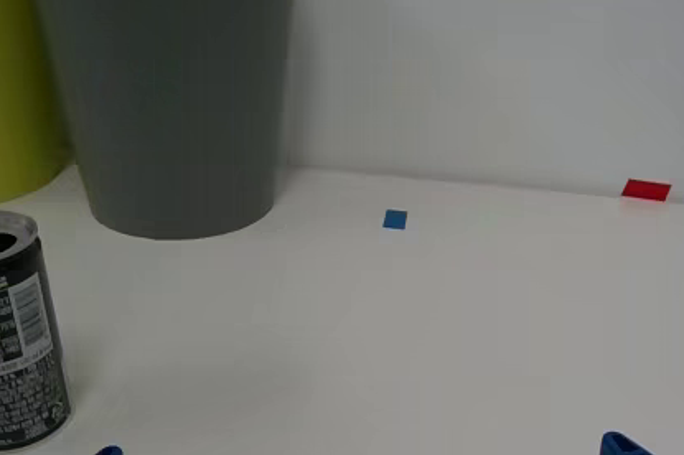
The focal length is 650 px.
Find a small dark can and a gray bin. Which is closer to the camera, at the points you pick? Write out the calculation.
Small dark can: pixel (18, 381), depth ≈ 28.9 cm
Gray bin: pixel (168, 66), depth ≈ 43.6 cm
Depths: 28.9 < 43.6
Closer to the camera: small dark can
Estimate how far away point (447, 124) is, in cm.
63.2
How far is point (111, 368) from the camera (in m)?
0.37
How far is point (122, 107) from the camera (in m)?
0.45
